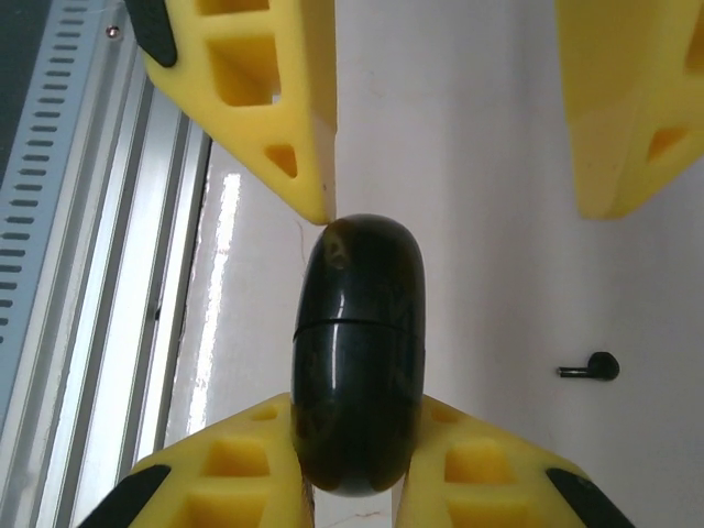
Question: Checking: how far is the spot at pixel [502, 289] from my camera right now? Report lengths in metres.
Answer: ~0.261 m.

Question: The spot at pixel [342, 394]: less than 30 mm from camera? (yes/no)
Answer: No.

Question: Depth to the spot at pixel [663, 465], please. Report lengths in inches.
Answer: ~9.3 in.

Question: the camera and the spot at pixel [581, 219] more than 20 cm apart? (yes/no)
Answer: Yes.

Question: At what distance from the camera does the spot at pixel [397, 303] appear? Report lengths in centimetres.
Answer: ~6.7 cm.

